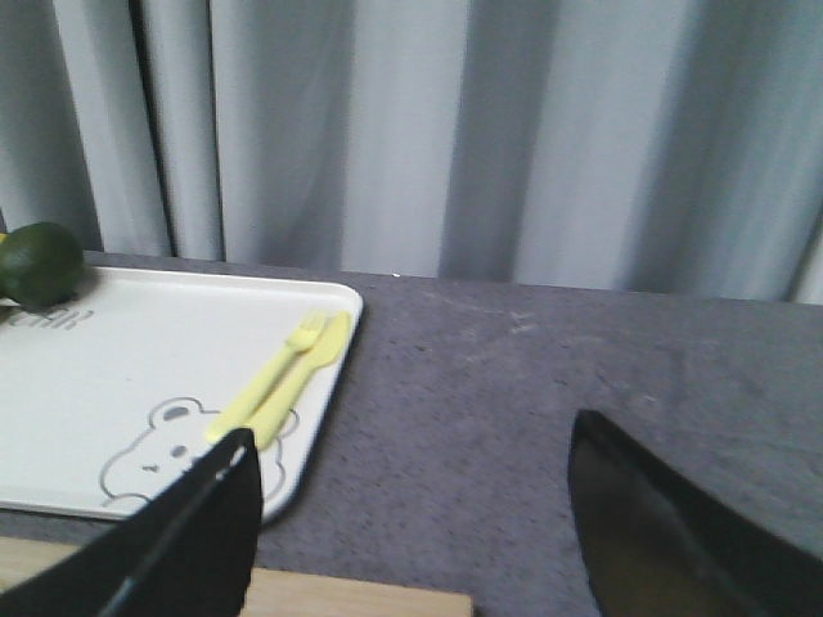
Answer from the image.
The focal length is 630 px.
To line up with the tray located at (77, 426), the gripper must shift left.
Projected onto the approach axis, the distance from the fingertips to the tray located at (77, 426) comes to 27.6 centimeters.
